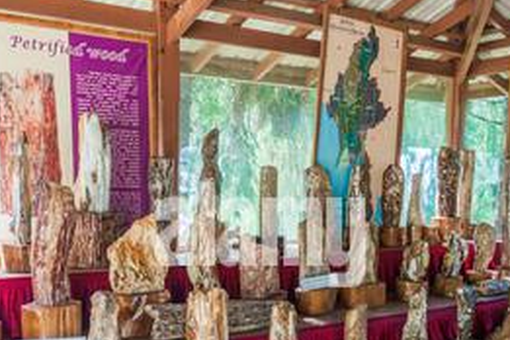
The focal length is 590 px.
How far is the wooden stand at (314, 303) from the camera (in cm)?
296.3
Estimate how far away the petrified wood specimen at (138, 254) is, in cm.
245.7
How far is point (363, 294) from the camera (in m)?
3.165
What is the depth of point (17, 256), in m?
2.576
